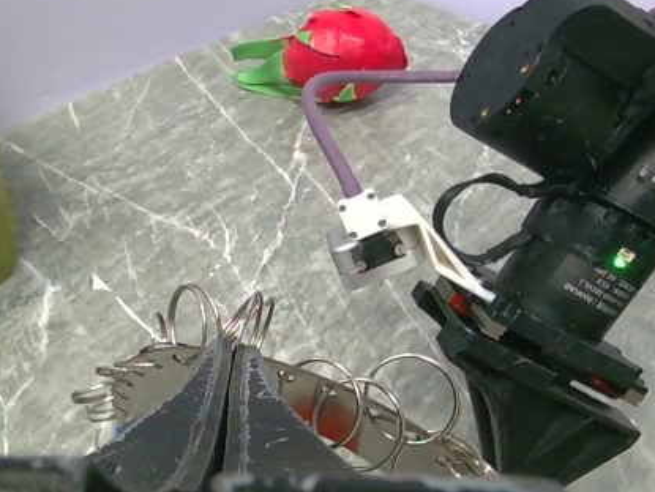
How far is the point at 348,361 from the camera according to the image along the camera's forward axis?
424mm

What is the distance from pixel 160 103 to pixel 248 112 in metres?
0.105

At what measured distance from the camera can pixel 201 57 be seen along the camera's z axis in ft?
2.515

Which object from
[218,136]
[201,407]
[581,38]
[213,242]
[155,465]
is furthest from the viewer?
[218,136]

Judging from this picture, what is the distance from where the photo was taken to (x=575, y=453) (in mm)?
295

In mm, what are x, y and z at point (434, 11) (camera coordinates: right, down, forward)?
(140, -310, 857)

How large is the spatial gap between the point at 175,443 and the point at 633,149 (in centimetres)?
24.0

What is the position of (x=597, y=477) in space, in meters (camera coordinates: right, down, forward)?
(0.155, 0.134, 0.365)

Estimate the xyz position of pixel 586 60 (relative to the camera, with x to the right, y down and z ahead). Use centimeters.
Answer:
(9.4, -6.7, 24.0)

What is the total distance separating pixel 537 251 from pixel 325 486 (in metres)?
0.271

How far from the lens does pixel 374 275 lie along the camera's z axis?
289 mm

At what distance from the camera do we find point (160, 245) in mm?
511

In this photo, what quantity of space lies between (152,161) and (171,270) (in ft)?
0.528

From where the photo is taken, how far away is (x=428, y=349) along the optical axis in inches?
17.02

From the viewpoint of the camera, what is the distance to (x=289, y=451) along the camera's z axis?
81mm

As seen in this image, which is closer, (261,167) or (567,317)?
(567,317)

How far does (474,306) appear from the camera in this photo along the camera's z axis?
11.14 inches

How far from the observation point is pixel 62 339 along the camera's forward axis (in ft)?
1.420

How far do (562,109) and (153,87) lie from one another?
567mm

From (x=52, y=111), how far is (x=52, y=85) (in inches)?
1.11

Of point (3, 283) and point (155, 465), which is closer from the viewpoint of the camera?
point (155, 465)

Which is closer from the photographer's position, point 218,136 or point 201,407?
point 201,407

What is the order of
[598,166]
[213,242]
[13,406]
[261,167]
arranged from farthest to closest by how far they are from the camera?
[261,167] → [213,242] → [13,406] → [598,166]
